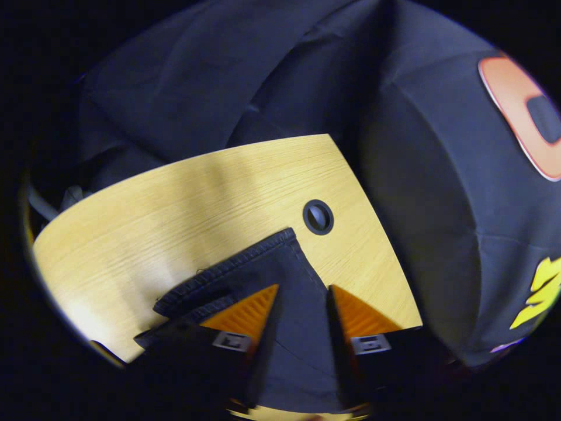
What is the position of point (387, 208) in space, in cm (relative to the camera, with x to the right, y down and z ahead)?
(20.4, -0.6, 31.5)

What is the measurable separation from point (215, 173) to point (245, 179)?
0.036m

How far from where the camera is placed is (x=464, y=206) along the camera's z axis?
18.6cm

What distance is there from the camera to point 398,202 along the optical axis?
0.951 feet

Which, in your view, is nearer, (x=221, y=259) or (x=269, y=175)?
(x=221, y=259)

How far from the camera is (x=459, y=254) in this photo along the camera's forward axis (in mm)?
213

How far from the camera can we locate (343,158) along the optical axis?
1.053 ft

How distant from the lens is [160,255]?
0.477 ft

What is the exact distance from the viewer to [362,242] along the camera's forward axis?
27.6cm

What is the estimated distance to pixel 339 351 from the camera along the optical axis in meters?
0.062

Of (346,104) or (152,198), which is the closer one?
(152,198)

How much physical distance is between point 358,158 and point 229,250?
0.960 feet

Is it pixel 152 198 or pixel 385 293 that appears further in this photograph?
pixel 385 293

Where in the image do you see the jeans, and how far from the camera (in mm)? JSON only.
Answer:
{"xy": [266, 264], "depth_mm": 184}

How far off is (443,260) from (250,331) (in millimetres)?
372

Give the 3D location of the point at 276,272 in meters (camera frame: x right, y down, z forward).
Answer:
(-0.006, 0.073, 0.187)

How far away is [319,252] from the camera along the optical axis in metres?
0.229

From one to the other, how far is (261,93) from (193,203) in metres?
0.427
